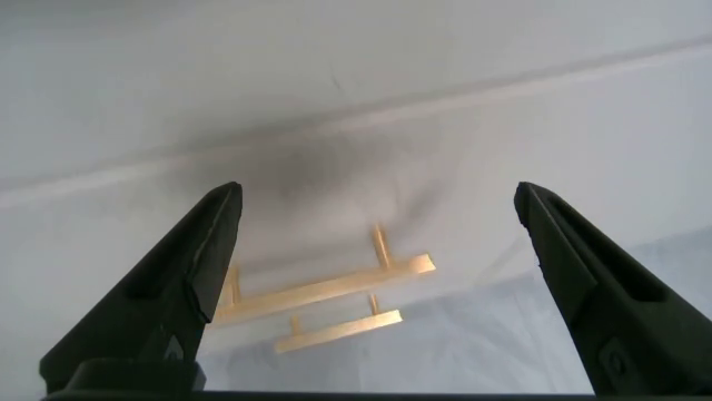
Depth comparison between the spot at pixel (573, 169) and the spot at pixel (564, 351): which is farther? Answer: The spot at pixel (564, 351)
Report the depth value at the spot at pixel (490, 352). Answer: 620 mm
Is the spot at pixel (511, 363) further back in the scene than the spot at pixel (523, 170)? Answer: Yes
